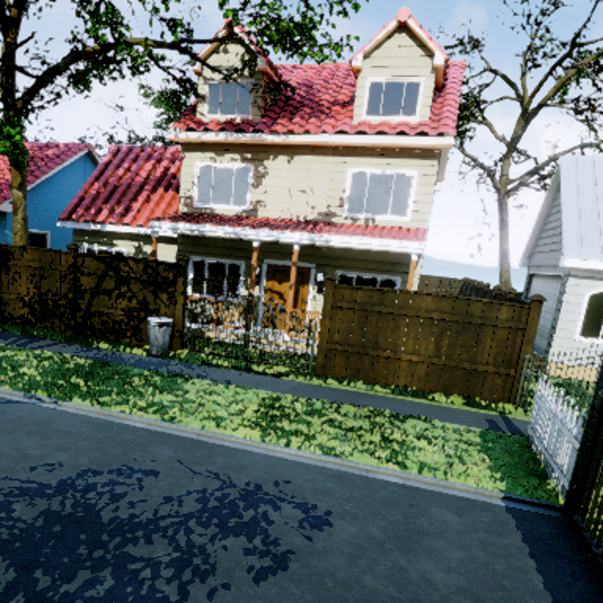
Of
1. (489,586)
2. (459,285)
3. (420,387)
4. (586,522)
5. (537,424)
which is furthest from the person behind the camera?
(459,285)

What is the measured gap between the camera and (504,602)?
470cm

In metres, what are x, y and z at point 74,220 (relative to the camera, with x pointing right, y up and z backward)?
(-8.66, 3.01, -18.90)

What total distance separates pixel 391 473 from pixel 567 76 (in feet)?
90.0

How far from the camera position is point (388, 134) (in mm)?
15695

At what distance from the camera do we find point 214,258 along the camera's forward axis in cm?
1710

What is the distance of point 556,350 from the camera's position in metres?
15.4

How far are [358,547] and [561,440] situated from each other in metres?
4.04

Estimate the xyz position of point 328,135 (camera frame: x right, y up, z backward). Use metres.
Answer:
(0.69, 4.67, -15.60)

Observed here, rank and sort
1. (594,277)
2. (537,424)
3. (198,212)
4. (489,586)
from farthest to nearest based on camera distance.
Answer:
(198,212) > (594,277) > (537,424) > (489,586)

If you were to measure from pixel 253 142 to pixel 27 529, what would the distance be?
1375cm

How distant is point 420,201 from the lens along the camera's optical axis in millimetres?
15603

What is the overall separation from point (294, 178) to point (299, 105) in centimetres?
252

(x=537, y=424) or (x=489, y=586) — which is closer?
(x=489, y=586)

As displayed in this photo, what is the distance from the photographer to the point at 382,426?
927cm

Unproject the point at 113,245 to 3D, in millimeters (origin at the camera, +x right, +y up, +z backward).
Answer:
(-7172, 2058, -18916)

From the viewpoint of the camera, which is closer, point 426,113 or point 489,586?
point 489,586

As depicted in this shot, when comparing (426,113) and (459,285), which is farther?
(459,285)

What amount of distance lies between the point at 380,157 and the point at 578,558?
12.3 m

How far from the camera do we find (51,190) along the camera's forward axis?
72.6ft

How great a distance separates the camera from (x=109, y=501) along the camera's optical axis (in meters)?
5.50

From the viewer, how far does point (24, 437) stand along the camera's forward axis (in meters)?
7.02

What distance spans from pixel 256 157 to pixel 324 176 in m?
2.26
